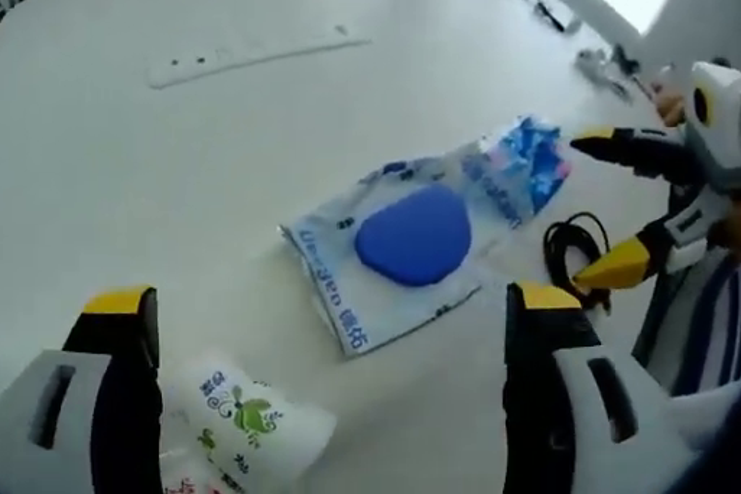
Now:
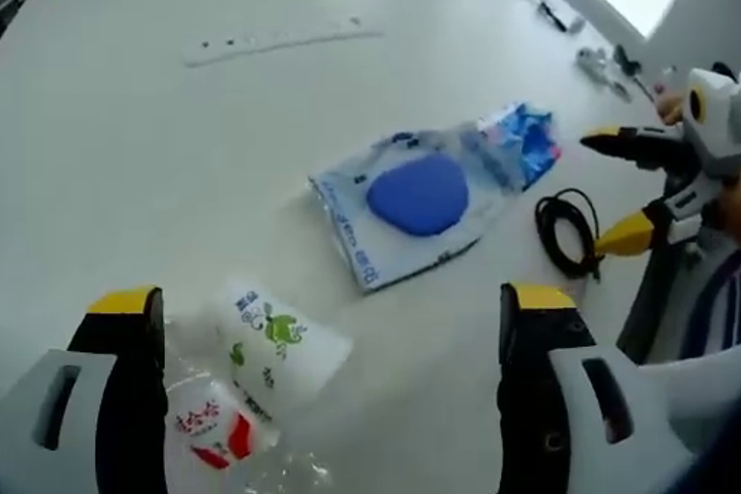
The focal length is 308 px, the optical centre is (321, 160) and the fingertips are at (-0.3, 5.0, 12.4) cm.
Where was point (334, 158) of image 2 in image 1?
[315, 198]
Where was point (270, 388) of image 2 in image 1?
[245, 473]
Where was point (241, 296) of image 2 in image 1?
[207, 379]
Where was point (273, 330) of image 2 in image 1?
[243, 417]
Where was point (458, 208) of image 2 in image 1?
[460, 249]
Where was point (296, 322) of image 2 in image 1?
[270, 407]
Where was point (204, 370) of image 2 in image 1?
[177, 447]
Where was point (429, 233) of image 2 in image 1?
[426, 282]
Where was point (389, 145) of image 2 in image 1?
[379, 178]
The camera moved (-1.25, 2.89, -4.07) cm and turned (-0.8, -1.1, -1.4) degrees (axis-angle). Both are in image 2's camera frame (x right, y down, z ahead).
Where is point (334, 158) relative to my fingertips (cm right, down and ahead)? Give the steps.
In image 1: (315, 198)
Lens distortion: small
Without the rotation = (315, 198) rotated by (0.8, 1.1, 1.4) degrees = (320, 194)
Shift in y = 194 - 158 = 36 px
Pixels from centre = 194 - 160 = 34 px
Depth = (focal length * move down - pixels from centre * move ahead) / shift = (308 * 2.89 - 34 * (-4.07)) / 36 = (890.12 - (-138.38)) / 36 = 1028.5 / 36 = 28.6 cm
Right of the camera = (x - centre x) * depth / focal length = (334 - 321) * 28.6 / 308 = 1.2 cm
Down from the camera = (y - centre y) * depth / focal length = (158 - 160) * 28.6 / 308 = -0.2 cm
Offset = (right, down, depth) - fingertips = (1.2, -0.2, 28.6) - (-0.3, 5.0, 12.4) = (1.5, -5.2, 16.2) cm
Would closing now pinch that exact spot? no
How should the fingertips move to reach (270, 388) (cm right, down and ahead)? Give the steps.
In image 1: (245, 473)
Lens distortion: too large to triangulate
Estimated depth ≈ 13.3 cm
Right of the camera ≈ -2.8 cm
Down from the camera ≈ 12.5 cm
Offset = (right, down, depth) - fingertips = (-2.8, 12.5, 13.3) - (-0.3, 5.0, 12.4) = (-2.5, 7.5, 0.9) cm
Would closing now pinch that exact spot? no
